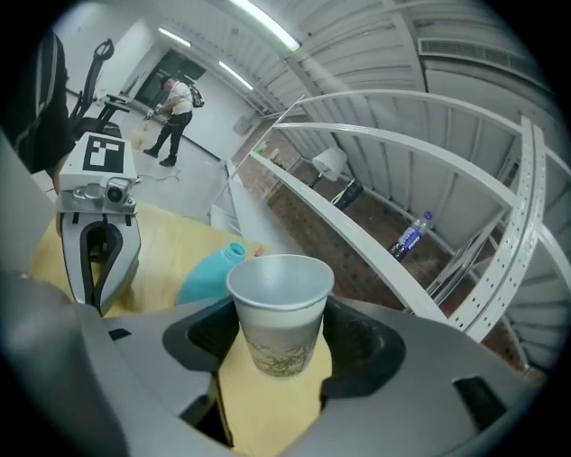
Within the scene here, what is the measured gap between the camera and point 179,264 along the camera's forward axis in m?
0.21

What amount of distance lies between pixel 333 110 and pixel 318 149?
43.1 cm

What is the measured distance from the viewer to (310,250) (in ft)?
4.07

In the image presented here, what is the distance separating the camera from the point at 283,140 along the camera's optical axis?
2607 mm

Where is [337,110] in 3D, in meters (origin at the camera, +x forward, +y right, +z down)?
(0.973, 0.482, -1.075)

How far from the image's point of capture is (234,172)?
1532 millimetres

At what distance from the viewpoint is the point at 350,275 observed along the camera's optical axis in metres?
0.93

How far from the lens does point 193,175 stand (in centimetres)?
235.6

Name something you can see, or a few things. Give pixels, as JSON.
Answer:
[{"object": "cup", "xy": [278, 313]}]

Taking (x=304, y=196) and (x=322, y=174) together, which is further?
(x=322, y=174)

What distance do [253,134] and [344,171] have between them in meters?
5.16

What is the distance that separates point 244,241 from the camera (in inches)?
17.99

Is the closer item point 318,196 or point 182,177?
point 318,196

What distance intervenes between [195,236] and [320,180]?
1.47 metres

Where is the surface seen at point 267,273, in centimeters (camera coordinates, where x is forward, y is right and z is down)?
(10.6, -1.4, 3.6)

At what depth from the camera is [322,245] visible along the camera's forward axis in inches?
46.39

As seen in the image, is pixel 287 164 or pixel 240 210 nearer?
pixel 240 210

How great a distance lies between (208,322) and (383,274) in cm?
38.3
